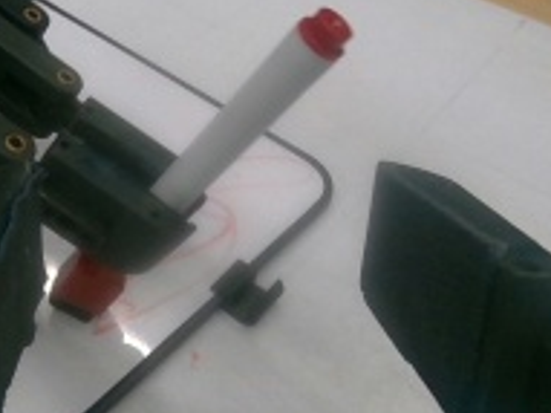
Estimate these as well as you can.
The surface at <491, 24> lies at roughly 388 millimetres from the camera.
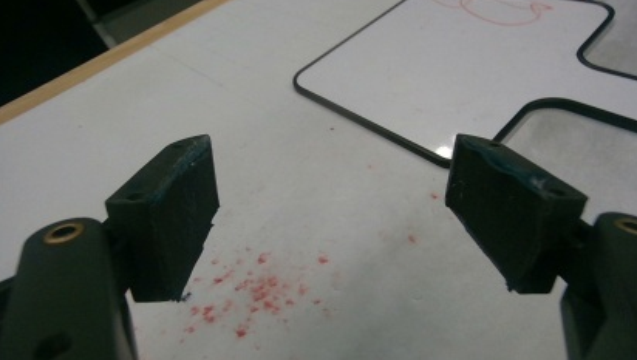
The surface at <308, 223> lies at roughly 183 millimetres from the camera.
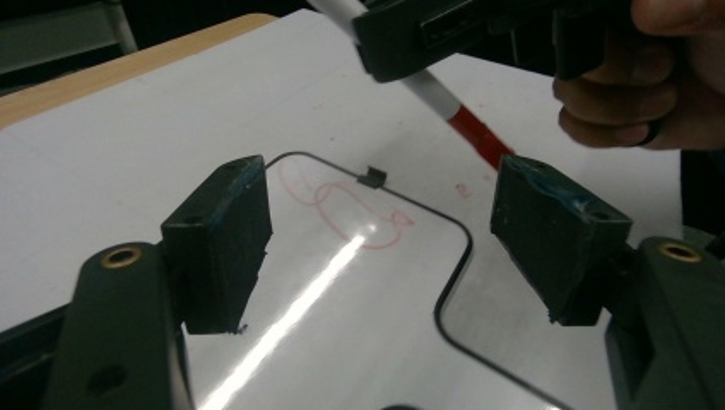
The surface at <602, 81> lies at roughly 150 millimetres from the camera.
